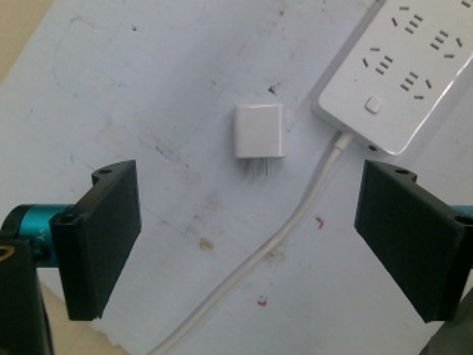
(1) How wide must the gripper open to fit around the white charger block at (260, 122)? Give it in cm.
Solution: 4.6 centimeters
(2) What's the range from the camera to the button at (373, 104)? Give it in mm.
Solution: 273 millimeters
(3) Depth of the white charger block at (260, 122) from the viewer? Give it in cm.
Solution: 29.3 centimeters
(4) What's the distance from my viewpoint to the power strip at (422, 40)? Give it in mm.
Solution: 274 millimeters
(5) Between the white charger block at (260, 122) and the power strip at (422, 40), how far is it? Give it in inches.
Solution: 6.1 inches
